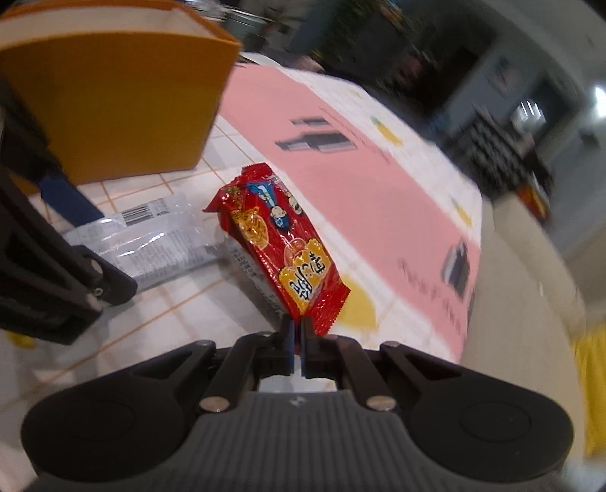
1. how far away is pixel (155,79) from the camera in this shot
0.133 m
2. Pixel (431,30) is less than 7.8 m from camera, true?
Yes
